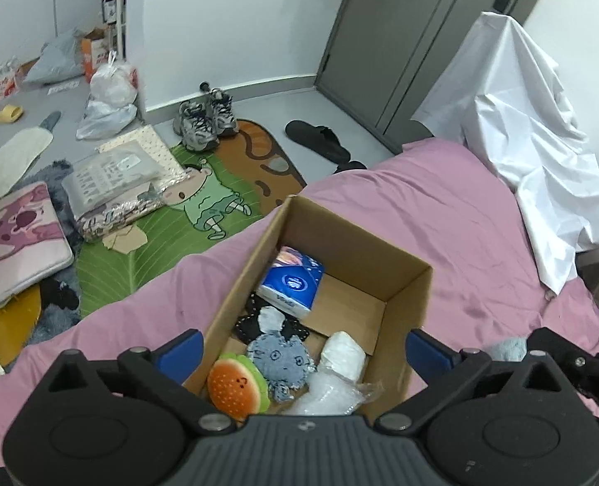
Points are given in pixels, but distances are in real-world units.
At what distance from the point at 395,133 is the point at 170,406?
1.372 m

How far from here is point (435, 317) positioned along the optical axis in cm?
33.5

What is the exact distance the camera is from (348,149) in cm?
121.7

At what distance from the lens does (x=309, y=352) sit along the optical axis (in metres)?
0.282

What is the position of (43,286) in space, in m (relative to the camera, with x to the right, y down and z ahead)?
(-0.668, 0.103, 0.593)

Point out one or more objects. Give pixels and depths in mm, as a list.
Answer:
- box (408, 300): 274 mm

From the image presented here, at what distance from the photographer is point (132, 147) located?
35.46 inches

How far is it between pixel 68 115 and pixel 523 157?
1.619 m

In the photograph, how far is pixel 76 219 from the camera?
0.689 metres

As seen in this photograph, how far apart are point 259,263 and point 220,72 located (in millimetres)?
1126

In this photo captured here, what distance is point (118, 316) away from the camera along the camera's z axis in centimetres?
25.9

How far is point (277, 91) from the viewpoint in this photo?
4.410ft

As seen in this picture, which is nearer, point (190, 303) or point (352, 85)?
point (190, 303)

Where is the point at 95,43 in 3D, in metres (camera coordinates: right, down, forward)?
(-0.916, -0.912, 0.940)

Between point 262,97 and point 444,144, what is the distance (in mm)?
983

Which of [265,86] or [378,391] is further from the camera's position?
[265,86]

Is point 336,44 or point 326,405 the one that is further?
point 336,44

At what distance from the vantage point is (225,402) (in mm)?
218
